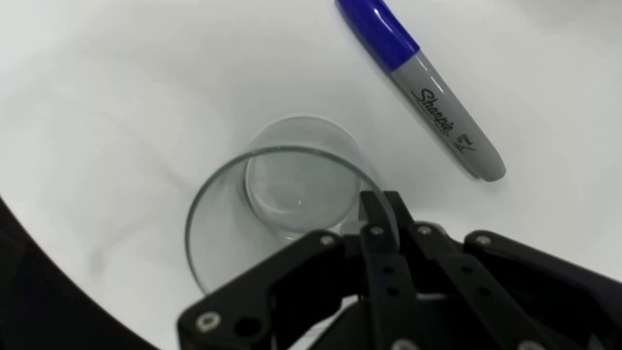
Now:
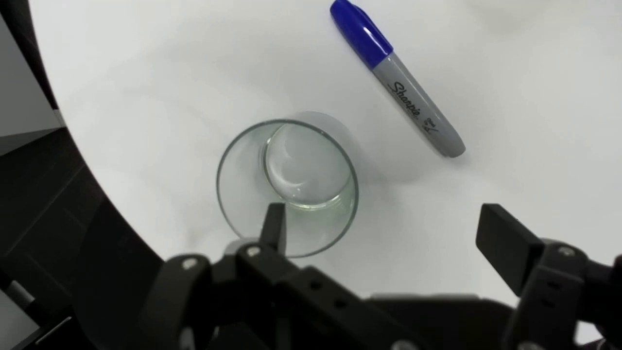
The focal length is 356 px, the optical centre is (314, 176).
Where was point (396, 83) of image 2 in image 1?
[424, 91]
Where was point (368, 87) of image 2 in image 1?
[384, 95]
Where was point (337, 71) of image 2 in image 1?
[345, 74]
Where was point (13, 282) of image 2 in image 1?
out of view
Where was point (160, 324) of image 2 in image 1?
on the gripper
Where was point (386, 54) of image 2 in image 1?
[410, 54]
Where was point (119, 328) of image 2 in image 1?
out of view
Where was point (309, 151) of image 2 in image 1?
[309, 175]
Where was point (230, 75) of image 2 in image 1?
[203, 80]
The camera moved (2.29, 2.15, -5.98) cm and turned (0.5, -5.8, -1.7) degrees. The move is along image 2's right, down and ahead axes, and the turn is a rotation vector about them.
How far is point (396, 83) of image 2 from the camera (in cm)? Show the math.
In image 1: (424, 91)
Lens distortion: small
With the camera's turn undone = (424, 91) rotated by (-0.5, 5.8, 1.7) degrees = (467, 95)
Shift in x = 467 − 396 = 71 px
Pixels from centre = 467 − 314 = 153 px
Depth = (focal length × move right − pixels from centre × move ahead) / shift = (356 × 2.29 − 153 × (-5.98)) / 71 = (815.24 − (-914.94)) / 71 = 1730.18 / 71 = 24.4 cm
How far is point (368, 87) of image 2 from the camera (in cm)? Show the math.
In image 1: (384, 95)
Lens distortion: small
With the camera's turn undone = (384, 95) rotated by (-0.5, 5.8, 1.7) degrees = (425, 99)
Shift in x = 425 − 368 = 57 px
Pixels from centre = 425 − 314 = 111 px
Depth = (focal length × move right − pixels from centre × move ahead) / shift = (356 × 2.29 − 111 × (-5.98)) / 57 = (815.24 − (-663.78)) / 57 = 1479.02 / 57 = 25.9 cm
